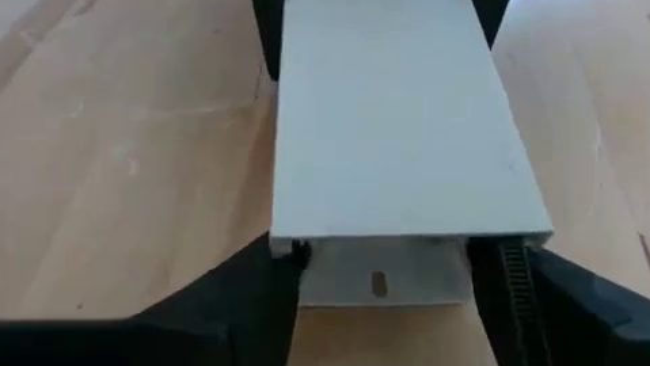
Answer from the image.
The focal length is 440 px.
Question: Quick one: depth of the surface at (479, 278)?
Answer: 8.5 cm.

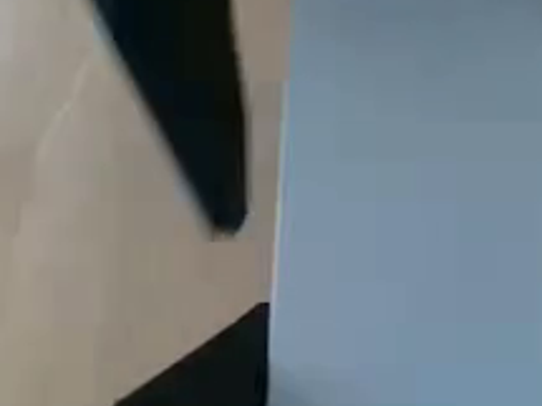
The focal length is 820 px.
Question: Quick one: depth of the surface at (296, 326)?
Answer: 8.5 cm.

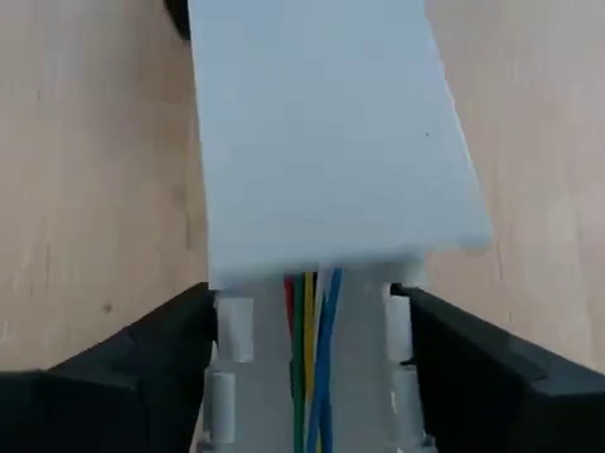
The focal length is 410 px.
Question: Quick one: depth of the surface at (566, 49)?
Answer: 17.8 cm.

